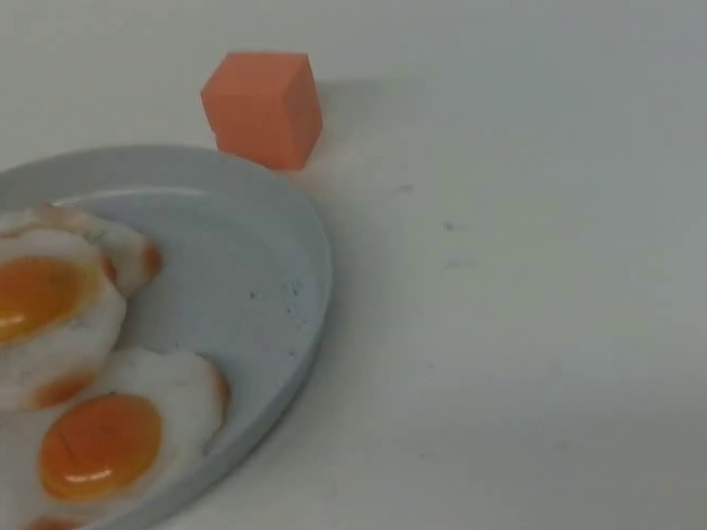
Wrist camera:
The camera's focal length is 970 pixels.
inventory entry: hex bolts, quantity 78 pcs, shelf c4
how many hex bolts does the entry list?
it lists 78 pcs.

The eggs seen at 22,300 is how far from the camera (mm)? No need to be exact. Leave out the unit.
341

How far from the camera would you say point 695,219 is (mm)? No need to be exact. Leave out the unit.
345

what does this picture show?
it shows a grey plate with fried eggs on it and an orange cube next to it on a pale surface.

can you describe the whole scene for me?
a round grey plate holding a few fried eggs, which look like they could be toys, is partly cut off at the left. an orange cube sits just beyond the plate's rim. the rest of the pale surface is mostly empty, with a few small dark marks on it.

